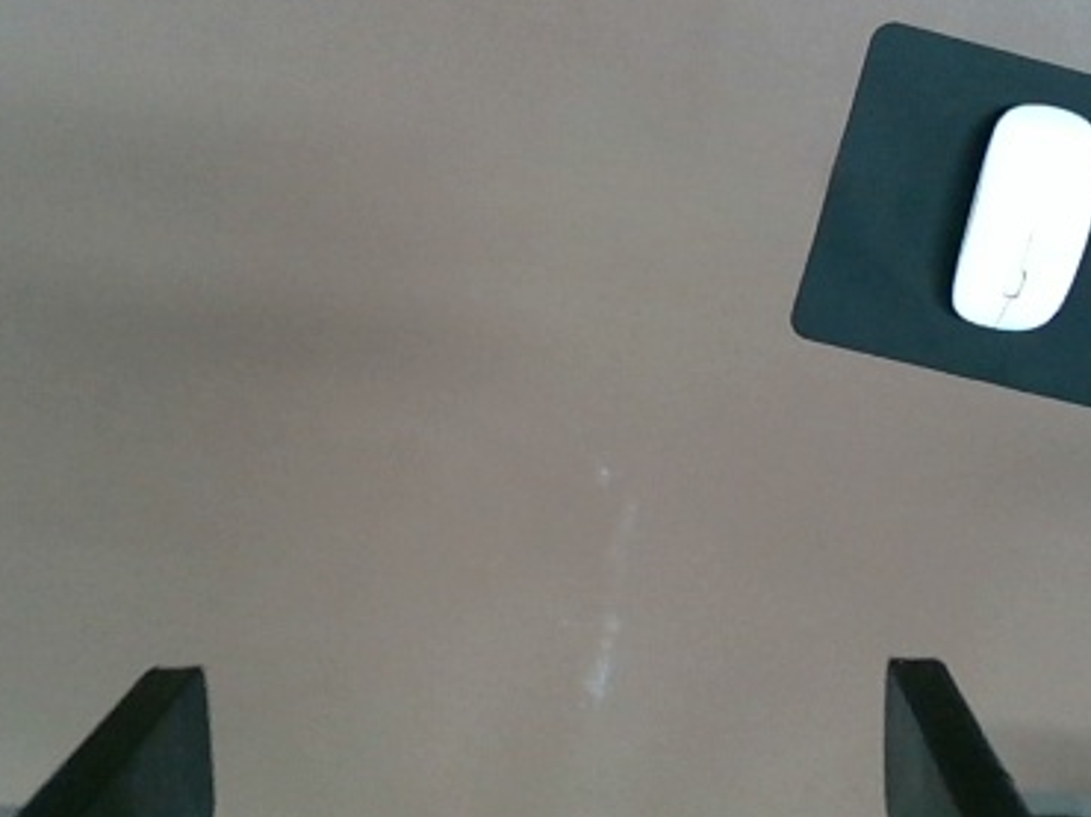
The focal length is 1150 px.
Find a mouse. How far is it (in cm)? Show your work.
Location: (1039, 181)
Endpoints: (1003, 329), (1059, 106)
Size in pixels = √((1059 - 1003)² + (329 - 106)²) = 230 px
Physical size ≈ 11.2 cm
Distance = focal length × physical size / size in pixels = 1150 × 11.2 / 230 = 56.0 cm
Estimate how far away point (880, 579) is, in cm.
61.3
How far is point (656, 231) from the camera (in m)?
0.57
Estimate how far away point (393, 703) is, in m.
0.62
